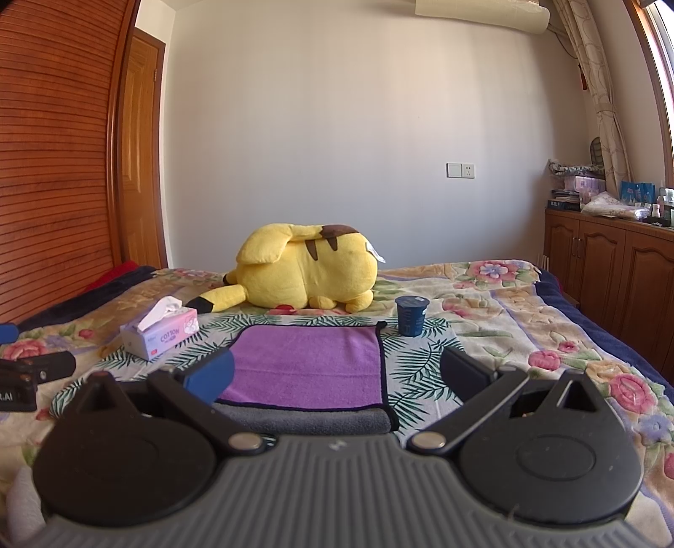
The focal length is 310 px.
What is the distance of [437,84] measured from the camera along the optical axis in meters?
1.49

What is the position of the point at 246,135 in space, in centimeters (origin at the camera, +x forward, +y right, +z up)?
(168.0, -54.8, 84.2)

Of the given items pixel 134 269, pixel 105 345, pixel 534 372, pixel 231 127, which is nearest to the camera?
pixel 534 372

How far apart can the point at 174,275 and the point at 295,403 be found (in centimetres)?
83.5

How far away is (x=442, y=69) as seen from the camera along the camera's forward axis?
145.3 centimetres

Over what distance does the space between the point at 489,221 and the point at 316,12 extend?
1.68 meters

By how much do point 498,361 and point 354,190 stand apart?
1.38 m

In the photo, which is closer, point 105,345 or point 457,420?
point 457,420

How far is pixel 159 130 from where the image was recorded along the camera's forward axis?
166.7cm

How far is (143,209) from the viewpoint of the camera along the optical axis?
1636mm

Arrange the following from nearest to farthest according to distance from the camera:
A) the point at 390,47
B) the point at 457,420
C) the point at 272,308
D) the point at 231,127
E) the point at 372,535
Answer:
the point at 372,535 → the point at 457,420 → the point at 272,308 → the point at 390,47 → the point at 231,127

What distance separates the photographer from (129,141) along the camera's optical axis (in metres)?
1.42

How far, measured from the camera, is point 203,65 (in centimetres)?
157.7

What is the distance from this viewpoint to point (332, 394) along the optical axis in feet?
1.33

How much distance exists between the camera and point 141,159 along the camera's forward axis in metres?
1.56

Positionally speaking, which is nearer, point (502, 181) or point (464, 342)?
point (464, 342)

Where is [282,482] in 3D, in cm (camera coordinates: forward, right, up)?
(4.5, -1.0, -3.5)

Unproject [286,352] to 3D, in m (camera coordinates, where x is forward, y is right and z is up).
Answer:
(0.525, -0.090, -0.132)

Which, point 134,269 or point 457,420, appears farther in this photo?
point 134,269

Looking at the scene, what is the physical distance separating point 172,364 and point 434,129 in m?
1.68

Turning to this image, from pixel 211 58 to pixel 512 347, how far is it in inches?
87.13

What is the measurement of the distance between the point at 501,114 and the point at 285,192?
137.4 cm

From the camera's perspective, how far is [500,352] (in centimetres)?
53.6
